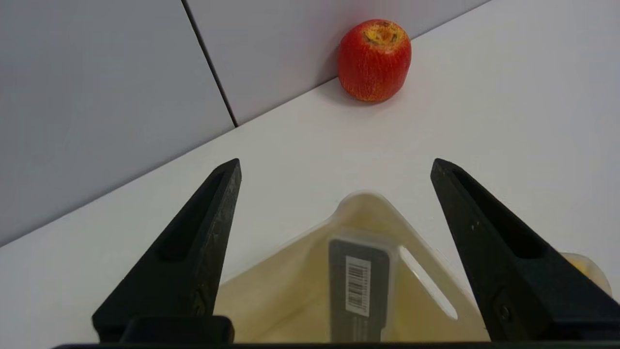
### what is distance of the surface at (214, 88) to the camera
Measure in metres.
Around 0.305 m.

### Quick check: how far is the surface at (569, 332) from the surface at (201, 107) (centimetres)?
Around 31.3 cm.

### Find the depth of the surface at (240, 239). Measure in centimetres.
Around 28.4 cm.

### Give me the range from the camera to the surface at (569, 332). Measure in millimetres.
Around 62 mm.

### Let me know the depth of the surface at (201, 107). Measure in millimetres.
Around 311 mm.

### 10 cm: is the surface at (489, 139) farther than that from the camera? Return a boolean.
True

